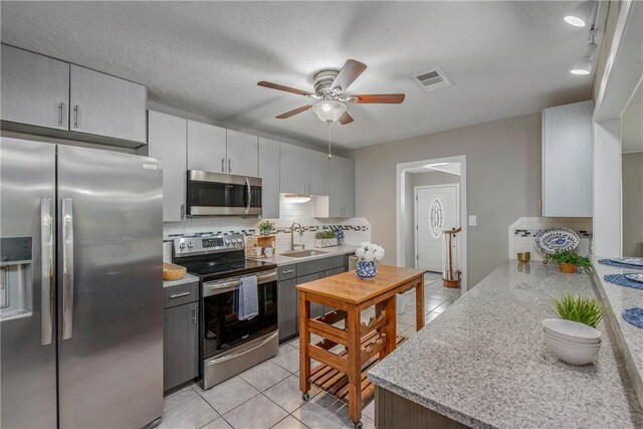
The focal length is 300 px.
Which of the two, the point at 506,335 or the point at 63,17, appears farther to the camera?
the point at 63,17

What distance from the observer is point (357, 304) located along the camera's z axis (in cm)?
187

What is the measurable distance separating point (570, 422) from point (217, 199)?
2727 mm

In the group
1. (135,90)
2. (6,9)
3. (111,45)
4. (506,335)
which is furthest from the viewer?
(135,90)

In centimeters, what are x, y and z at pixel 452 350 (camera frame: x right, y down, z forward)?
(50, 51, 112)

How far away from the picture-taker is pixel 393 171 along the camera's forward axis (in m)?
4.19

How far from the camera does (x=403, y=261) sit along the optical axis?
13.9ft

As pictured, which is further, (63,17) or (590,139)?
(590,139)

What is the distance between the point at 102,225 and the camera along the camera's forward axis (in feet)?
5.65

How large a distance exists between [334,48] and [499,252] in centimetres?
279

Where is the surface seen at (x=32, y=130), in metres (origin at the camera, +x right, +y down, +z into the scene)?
(-1.88, -0.55, 1.93)

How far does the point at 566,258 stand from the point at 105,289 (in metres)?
3.38

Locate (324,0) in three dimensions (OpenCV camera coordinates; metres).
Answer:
(0.01, -1.04, 1.44)

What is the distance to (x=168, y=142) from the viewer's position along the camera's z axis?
8.30 ft

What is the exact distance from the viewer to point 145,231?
1.89m

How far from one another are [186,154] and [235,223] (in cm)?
97

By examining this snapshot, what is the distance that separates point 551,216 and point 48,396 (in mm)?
3783

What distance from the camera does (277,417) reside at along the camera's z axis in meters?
2.01

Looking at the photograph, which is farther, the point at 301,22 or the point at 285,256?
the point at 285,256

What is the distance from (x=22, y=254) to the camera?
1.47m

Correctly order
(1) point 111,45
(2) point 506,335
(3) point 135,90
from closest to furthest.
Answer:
(2) point 506,335
(1) point 111,45
(3) point 135,90

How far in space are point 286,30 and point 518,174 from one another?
2797 mm

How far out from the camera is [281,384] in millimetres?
2389
